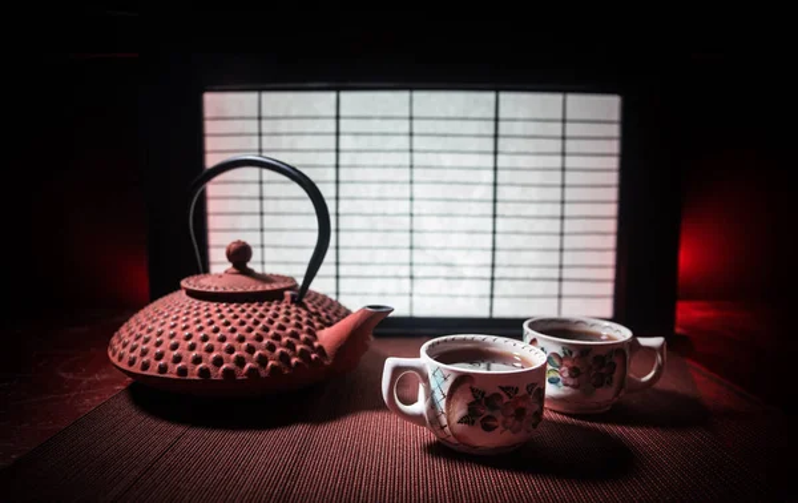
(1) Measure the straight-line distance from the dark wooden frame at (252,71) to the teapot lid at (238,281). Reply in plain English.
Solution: Straight-line distance, the dark wooden frame at (252,71) to the teapot lid at (238,281): 0.232 metres.
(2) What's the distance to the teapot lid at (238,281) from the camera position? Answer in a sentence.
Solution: Relative to the camera, the teapot lid at (238,281) sits at a depth of 0.396 metres.
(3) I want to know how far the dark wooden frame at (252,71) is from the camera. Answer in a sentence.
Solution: The depth of the dark wooden frame at (252,71) is 0.526 metres.
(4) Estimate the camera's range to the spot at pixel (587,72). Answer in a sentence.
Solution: From the viewpoint of this photo, the spot at pixel (587,72) is 0.524 metres away.
